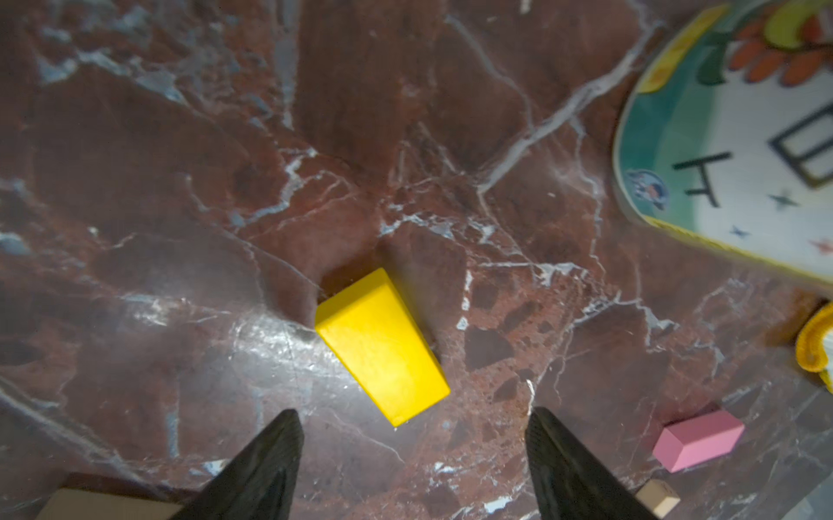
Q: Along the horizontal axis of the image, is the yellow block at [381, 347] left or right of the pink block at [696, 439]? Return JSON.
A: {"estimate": "left"}
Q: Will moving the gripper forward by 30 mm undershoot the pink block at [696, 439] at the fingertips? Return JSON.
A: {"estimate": true}
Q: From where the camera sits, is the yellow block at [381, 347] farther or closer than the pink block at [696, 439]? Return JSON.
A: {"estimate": "closer"}
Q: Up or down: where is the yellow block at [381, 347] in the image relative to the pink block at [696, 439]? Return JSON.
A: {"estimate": "up"}
